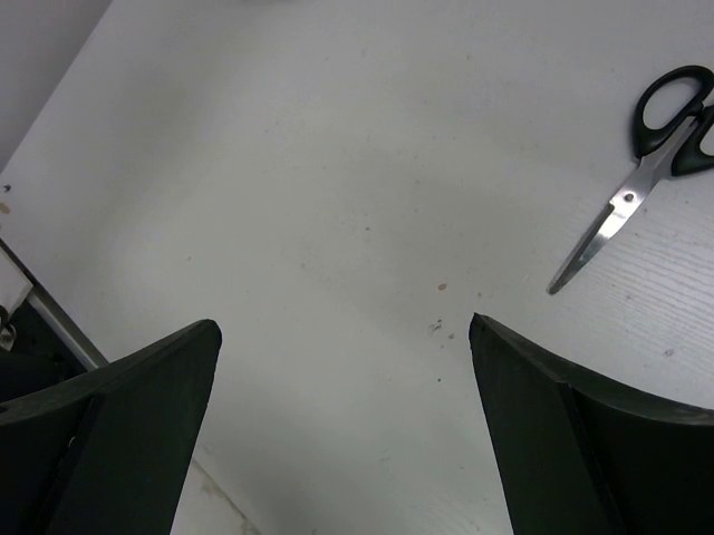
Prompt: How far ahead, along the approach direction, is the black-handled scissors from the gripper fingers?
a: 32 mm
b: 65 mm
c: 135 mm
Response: c: 135 mm

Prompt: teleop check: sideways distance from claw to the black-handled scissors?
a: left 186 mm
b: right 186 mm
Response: b: right 186 mm

